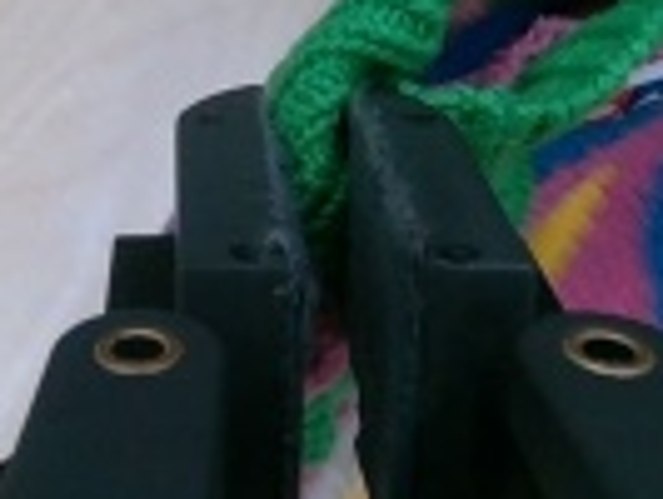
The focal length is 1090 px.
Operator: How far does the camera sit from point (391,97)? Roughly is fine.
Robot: approximately 0.10m
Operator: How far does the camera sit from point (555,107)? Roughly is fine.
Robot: approximately 0.10m
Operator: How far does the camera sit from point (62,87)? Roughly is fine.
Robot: approximately 0.24m
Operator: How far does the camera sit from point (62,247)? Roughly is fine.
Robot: approximately 0.22m
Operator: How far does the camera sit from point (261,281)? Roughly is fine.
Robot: approximately 0.07m
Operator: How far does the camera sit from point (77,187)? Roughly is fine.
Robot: approximately 0.22m
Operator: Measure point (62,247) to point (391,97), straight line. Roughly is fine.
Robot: approximately 0.13m
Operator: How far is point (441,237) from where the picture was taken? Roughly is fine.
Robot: approximately 0.08m
